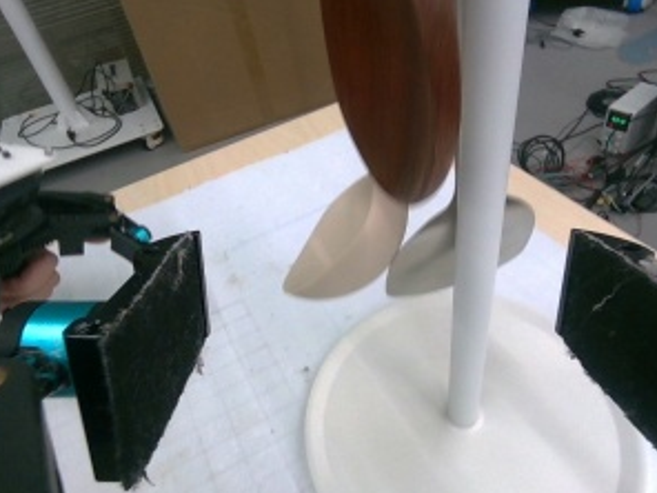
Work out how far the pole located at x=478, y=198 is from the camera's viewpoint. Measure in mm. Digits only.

185

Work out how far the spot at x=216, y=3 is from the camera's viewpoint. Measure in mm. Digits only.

1668

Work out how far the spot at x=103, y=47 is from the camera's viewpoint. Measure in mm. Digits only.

2225

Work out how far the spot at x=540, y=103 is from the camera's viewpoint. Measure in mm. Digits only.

1837

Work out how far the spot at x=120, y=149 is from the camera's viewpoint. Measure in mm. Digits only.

2016

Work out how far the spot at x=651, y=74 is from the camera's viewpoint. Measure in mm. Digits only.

1857

